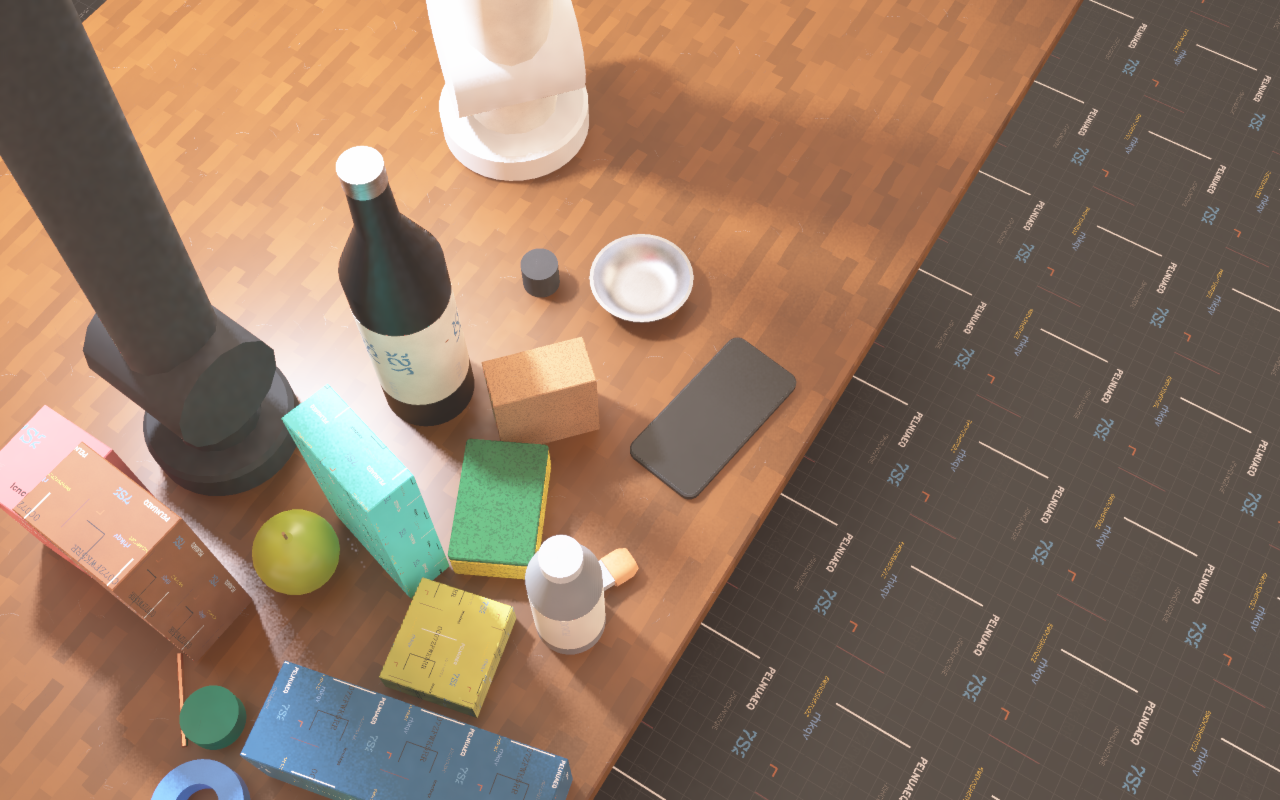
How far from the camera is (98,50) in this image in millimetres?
1227

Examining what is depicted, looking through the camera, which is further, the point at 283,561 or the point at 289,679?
the point at 283,561

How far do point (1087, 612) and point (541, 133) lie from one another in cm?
97.0

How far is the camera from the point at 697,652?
158.9 centimetres

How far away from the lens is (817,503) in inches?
66.23

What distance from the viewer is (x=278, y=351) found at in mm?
1074

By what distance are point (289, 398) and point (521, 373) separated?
201 millimetres

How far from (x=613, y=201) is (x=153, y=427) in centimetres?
44.3

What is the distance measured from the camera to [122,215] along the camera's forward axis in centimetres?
74.3

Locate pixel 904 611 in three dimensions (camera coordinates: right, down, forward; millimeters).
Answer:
(342, 273, 1614)

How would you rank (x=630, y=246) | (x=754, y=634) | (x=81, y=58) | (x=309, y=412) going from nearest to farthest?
(x=81, y=58) → (x=309, y=412) → (x=630, y=246) → (x=754, y=634)

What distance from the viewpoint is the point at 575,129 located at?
1.14m

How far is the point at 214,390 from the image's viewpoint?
89.6 centimetres

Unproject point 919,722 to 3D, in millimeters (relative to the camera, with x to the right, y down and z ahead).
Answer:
(347, 400, 1549)

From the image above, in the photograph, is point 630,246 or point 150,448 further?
point 630,246

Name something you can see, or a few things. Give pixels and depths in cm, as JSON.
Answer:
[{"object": "plug", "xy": [617, 567], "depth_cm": 96.7}, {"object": "box", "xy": [448, 647], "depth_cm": 92.6}]

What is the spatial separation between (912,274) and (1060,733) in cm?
72.8

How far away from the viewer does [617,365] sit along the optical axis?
106.8 centimetres
